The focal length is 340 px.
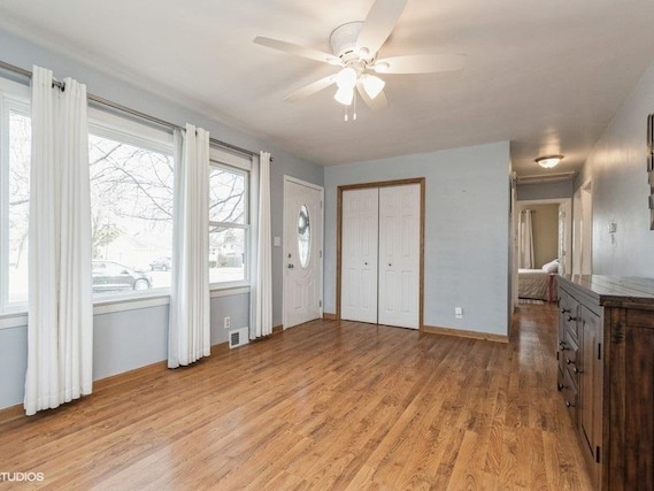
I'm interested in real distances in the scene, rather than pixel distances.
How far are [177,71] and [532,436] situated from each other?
3.52 m

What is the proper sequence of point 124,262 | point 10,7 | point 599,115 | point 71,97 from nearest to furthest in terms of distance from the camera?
point 10,7, point 71,97, point 124,262, point 599,115

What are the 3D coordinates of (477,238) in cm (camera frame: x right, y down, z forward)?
(192, -9, 446)

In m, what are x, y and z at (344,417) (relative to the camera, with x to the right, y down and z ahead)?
(0.11, 1.16, 2.29)

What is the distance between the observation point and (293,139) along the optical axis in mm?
4256

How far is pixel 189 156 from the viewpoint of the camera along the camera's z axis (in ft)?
10.3

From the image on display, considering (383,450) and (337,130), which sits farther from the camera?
(337,130)

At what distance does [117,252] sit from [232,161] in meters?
1.61

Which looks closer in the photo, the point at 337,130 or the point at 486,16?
the point at 486,16

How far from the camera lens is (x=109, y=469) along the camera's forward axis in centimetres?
168

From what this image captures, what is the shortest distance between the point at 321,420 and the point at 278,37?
252cm

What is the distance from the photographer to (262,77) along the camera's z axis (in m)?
2.70

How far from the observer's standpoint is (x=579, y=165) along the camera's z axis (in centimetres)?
556

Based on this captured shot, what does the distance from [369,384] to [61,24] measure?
3328 mm

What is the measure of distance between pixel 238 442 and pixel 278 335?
2.44 m

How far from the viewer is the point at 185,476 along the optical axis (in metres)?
1.65

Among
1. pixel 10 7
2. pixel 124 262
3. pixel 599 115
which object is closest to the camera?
pixel 10 7

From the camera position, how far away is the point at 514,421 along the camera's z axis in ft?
7.55

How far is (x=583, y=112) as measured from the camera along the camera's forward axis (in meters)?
3.43

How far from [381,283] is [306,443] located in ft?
11.0

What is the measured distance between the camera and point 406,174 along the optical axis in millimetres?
4946

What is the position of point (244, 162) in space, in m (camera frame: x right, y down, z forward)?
(-0.99, -0.98, 4.01)

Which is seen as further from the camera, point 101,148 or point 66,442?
point 101,148
